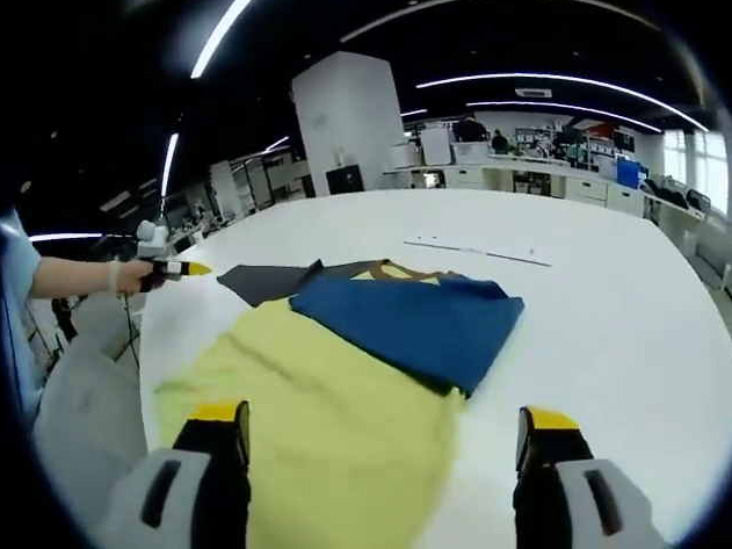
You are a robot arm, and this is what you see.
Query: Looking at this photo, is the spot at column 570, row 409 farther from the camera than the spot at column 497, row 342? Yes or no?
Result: No
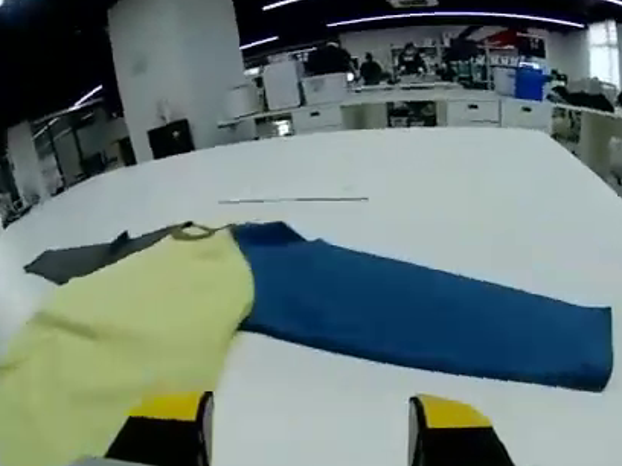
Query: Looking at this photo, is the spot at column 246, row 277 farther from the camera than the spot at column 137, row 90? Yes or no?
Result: No
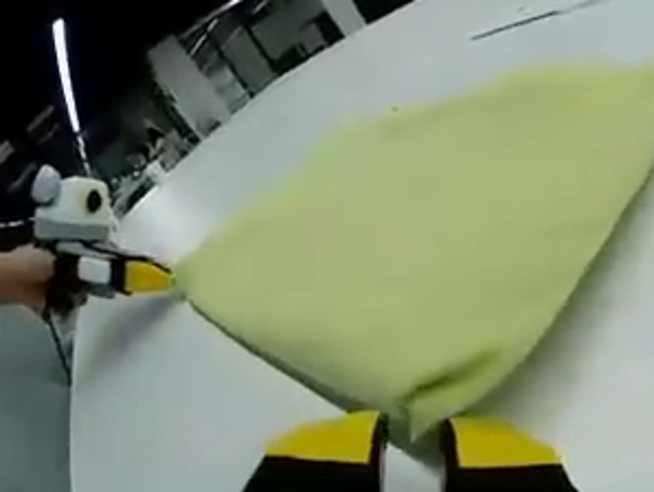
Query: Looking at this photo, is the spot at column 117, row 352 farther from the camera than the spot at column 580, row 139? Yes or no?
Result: Yes
